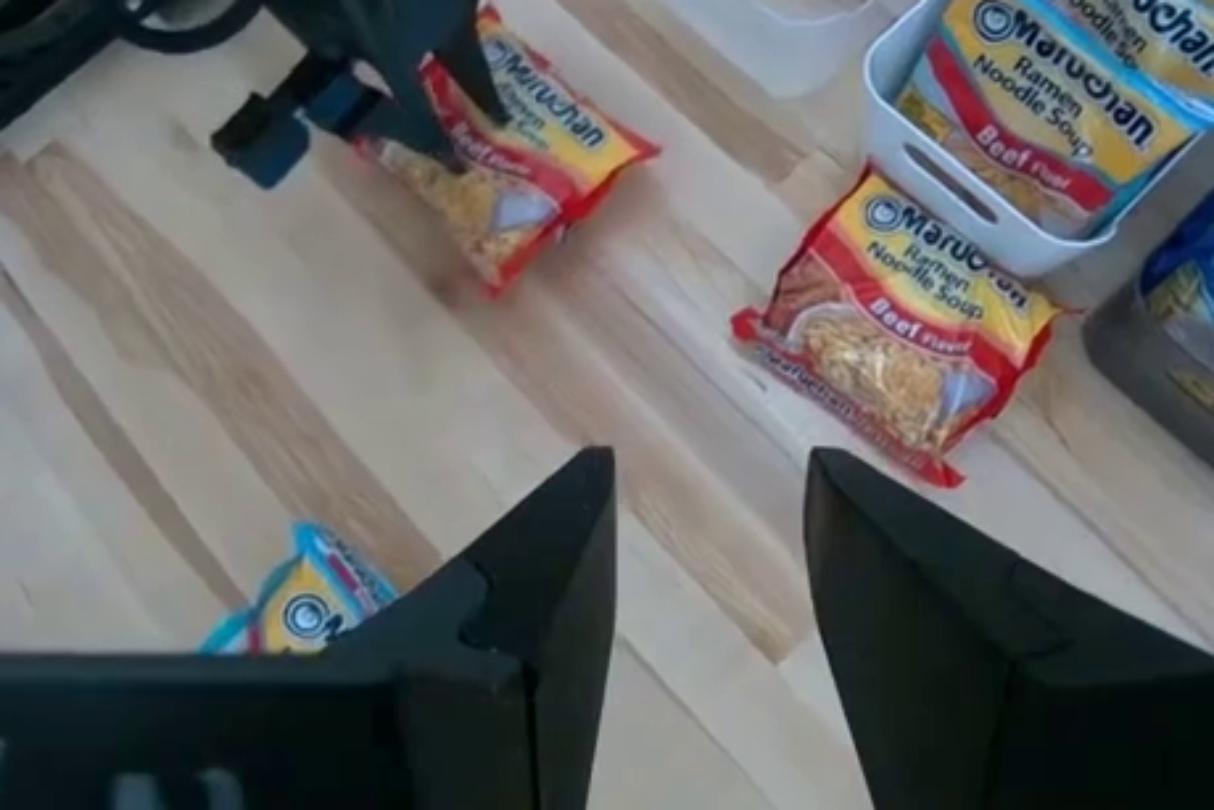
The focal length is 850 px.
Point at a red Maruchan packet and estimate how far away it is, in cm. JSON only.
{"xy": [901, 331], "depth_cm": 41.8}
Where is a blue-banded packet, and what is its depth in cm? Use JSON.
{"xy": [325, 589], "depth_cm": 38.7}
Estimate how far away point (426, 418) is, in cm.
46.3
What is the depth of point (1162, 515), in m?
0.411
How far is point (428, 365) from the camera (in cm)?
47.2
